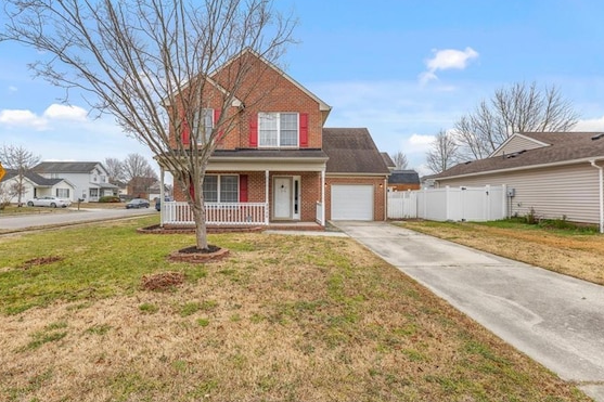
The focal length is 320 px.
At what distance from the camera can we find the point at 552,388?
292 centimetres

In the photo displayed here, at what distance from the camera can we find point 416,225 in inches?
641

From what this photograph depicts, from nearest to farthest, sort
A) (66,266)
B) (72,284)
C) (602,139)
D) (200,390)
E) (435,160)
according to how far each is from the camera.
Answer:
(200,390)
(72,284)
(66,266)
(602,139)
(435,160)

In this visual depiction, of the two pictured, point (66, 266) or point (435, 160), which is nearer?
point (66, 266)

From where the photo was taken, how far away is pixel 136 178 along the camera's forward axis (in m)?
74.2

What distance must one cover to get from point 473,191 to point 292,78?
479 inches

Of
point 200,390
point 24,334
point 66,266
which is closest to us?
point 200,390

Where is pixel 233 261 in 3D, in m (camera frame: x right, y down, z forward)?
(-1.54, 1.36, 7.13)

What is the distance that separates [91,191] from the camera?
59880mm

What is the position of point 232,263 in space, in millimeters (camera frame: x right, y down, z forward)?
(-1518, 1364, 6924)

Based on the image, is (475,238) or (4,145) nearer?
(475,238)

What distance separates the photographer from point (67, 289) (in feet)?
16.9

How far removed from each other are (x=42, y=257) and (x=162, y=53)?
18.7 ft

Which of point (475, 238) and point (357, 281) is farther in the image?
point (475, 238)

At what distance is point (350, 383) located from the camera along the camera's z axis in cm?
288

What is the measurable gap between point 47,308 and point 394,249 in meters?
8.20

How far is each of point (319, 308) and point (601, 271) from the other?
672 cm

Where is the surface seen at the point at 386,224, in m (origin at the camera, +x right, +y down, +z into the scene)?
(4.36, 1.24, 16.97)

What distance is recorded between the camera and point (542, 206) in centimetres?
1689

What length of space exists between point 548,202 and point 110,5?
767 inches

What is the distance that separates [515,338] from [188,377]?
3764mm

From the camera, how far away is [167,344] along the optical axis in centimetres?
345

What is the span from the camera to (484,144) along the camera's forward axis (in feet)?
127
